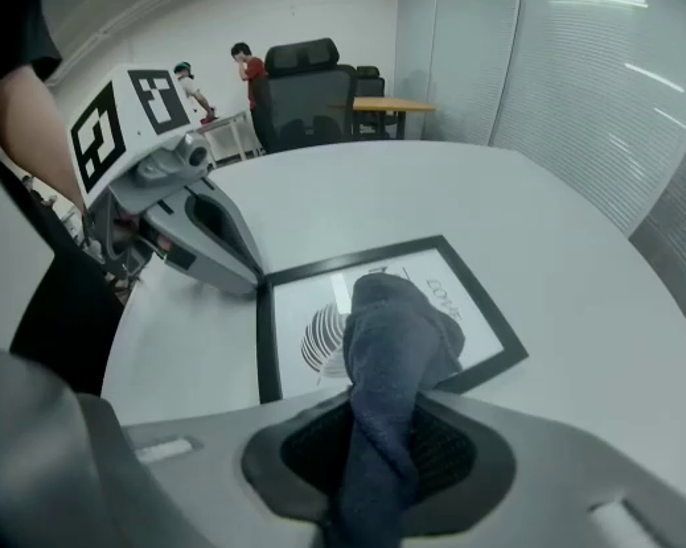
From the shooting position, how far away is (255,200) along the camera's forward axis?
332mm

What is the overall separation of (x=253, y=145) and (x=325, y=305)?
3.584 metres

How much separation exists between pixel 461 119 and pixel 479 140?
0.314 meters

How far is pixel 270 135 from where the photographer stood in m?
0.913

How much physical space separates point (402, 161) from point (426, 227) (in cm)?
23.8

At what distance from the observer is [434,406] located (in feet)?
0.232

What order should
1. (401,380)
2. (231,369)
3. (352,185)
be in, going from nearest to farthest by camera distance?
(401,380) < (231,369) < (352,185)

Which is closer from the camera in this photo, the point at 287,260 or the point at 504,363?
the point at 504,363

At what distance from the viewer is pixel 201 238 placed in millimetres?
139

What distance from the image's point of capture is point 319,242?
0.235m

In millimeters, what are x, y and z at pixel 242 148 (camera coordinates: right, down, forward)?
(-1531, -1856, 2667)

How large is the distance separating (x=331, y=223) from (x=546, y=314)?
267 mm

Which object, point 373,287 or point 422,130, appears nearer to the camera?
point 373,287

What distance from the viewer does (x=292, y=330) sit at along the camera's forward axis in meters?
0.163

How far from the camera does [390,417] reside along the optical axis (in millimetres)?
73

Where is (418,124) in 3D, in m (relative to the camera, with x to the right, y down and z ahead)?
(0.826, -1.803, 1.992)

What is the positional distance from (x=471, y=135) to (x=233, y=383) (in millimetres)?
2034

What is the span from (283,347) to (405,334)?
4.10 inches

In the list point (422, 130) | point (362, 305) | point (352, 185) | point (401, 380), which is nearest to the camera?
point (401, 380)

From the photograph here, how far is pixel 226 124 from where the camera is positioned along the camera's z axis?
255.2 centimetres

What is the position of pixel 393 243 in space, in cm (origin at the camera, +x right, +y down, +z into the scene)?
(5.6, -3.5, 22.0)

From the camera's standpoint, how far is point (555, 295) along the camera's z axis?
14.6cm
